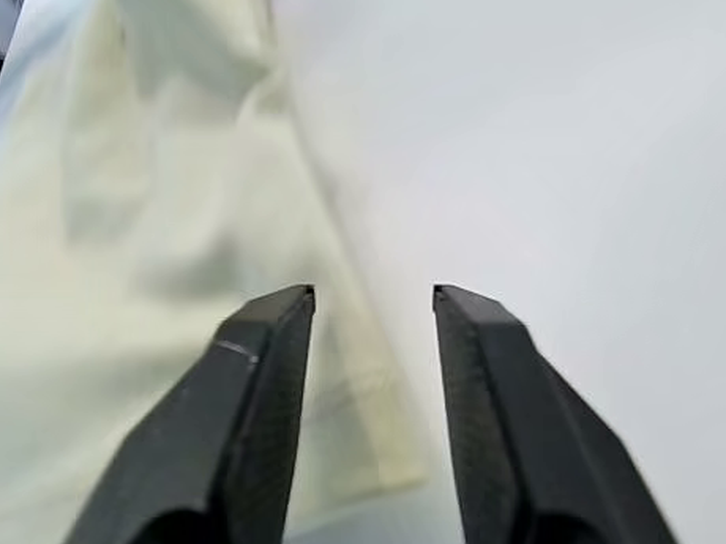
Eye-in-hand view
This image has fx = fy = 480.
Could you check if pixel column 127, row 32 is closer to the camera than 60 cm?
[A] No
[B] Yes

[B] Yes

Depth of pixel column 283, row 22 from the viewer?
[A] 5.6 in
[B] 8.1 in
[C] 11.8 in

[B] 8.1 in

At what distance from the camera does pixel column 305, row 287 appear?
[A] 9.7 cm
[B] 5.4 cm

[A] 9.7 cm

